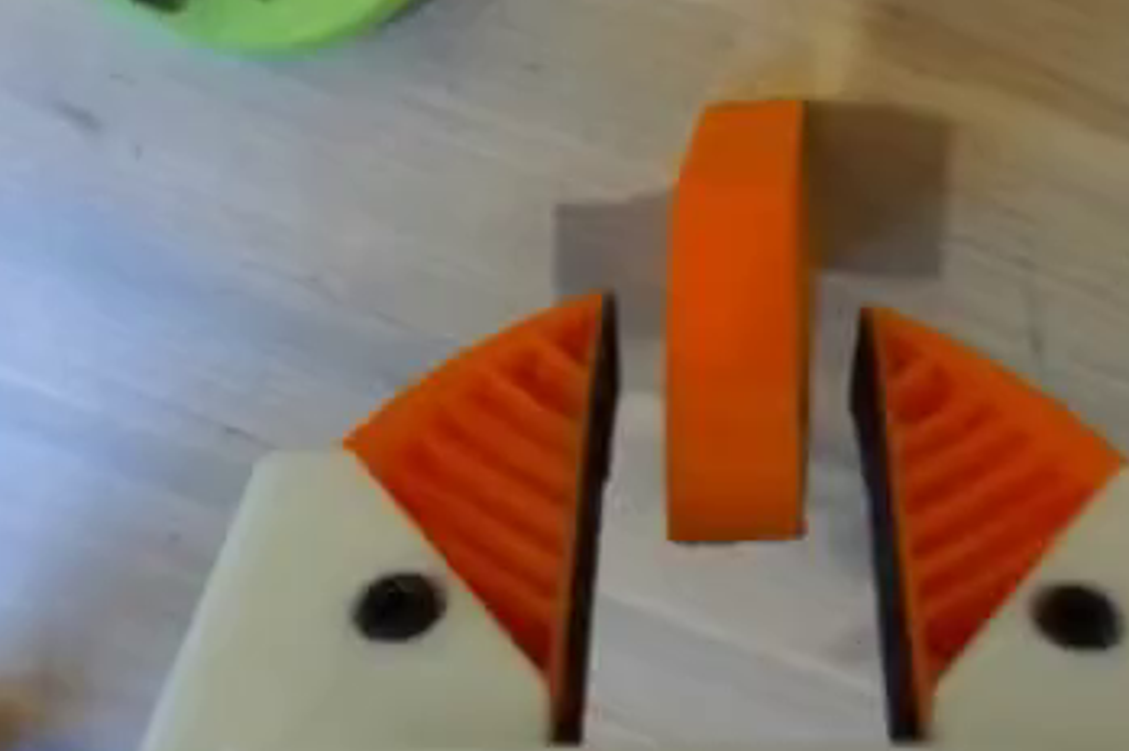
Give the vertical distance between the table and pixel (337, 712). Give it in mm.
approximately 152 mm

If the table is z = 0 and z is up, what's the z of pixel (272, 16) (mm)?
approximately 20 mm

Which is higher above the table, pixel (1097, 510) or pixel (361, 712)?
pixel (361, 712)

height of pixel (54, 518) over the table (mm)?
approximately 0 mm

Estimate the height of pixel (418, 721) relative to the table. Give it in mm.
approximately 152 mm

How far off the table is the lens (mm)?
approximately 226 mm

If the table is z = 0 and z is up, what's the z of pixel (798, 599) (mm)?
approximately 0 mm

